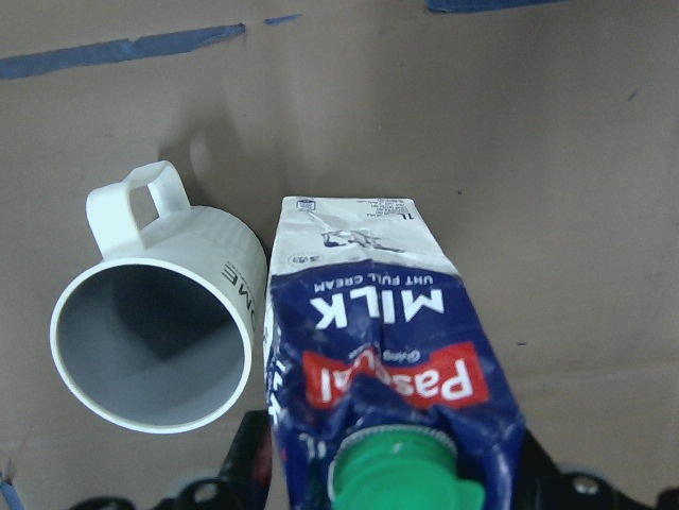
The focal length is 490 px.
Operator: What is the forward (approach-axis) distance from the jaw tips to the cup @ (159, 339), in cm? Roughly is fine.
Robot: 10 centimetres more.
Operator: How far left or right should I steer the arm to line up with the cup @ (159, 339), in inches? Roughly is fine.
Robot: From here, 4 inches left.
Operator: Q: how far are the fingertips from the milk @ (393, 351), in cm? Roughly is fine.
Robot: 4 centimetres in a straight line.
